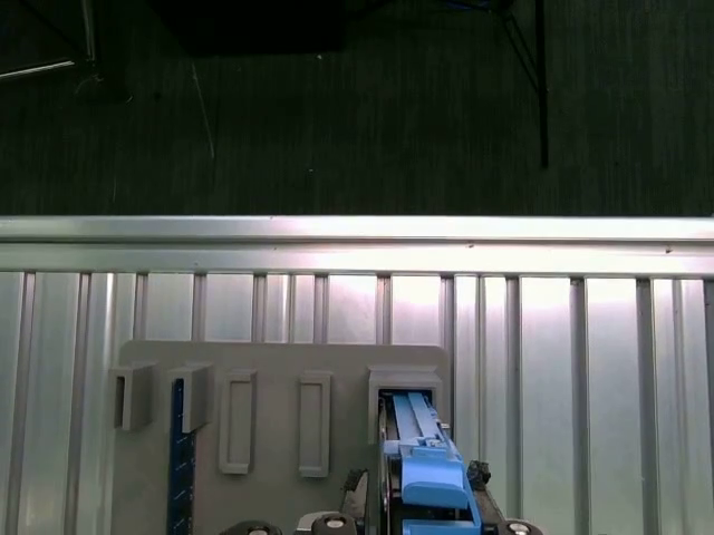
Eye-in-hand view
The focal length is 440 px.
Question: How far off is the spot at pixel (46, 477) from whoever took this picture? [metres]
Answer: Roughly 0.274 m from the viewpoint.

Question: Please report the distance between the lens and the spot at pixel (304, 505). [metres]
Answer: Estimated at 0.258 m.

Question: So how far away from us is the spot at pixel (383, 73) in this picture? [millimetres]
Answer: The camera is 1038 mm from the spot at pixel (383, 73).

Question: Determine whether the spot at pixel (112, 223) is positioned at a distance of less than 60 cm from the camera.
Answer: Yes.

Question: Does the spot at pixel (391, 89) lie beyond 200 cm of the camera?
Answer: No.

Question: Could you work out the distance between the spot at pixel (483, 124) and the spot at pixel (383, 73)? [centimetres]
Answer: Somewhere around 26.5 cm.

